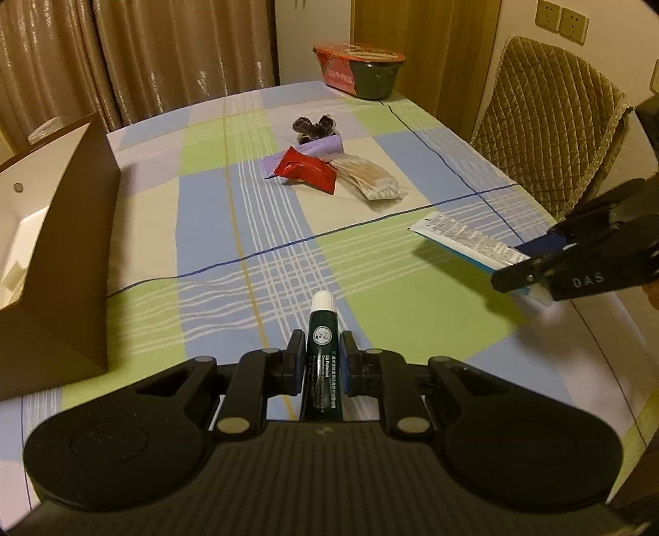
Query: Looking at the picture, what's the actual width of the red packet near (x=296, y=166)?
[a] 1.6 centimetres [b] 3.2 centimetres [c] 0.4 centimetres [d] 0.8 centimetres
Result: [b]
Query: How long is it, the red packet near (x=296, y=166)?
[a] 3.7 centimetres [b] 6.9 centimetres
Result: [b]
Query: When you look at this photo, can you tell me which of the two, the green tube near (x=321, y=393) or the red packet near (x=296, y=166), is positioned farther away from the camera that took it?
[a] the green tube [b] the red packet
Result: [b]
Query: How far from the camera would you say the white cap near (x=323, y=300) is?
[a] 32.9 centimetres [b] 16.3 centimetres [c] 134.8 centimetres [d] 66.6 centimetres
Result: [b]
